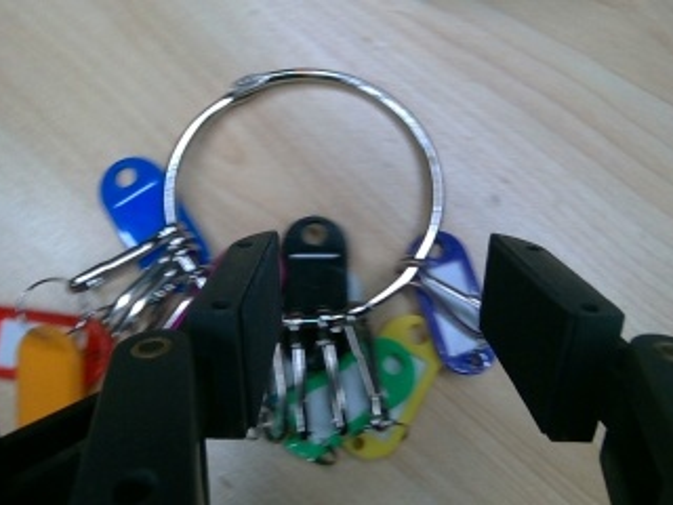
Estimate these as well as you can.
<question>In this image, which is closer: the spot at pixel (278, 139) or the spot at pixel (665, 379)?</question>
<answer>the spot at pixel (665, 379)</answer>
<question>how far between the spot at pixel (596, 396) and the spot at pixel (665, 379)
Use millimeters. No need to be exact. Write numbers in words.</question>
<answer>fourteen millimetres</answer>
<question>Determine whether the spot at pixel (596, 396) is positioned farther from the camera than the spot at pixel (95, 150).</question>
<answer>no</answer>
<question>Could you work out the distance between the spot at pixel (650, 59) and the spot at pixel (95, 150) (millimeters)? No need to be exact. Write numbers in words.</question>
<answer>one hundred ninety-nine millimetres</answer>
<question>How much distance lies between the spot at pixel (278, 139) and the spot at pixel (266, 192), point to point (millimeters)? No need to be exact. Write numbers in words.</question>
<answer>eighteen millimetres</answer>
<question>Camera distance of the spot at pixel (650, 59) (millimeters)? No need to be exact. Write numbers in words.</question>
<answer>one hundred sixty-six millimetres</answer>
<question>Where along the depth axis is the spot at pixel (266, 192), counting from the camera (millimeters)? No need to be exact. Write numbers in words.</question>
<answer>one hundred fifty-two millimetres</answer>
